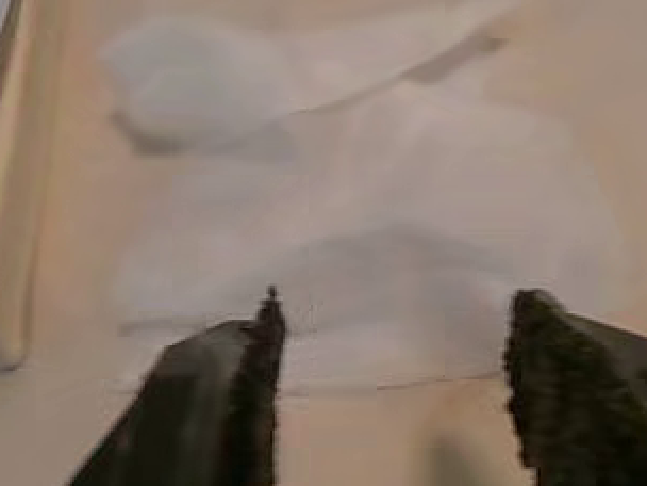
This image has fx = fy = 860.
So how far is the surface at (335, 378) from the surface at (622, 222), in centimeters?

6.3cm

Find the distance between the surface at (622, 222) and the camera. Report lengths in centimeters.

16.6cm

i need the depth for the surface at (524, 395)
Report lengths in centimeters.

11.8cm

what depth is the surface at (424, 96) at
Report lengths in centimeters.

19.1cm

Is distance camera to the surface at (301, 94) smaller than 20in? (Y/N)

Y

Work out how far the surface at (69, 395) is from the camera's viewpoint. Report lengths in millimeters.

167mm

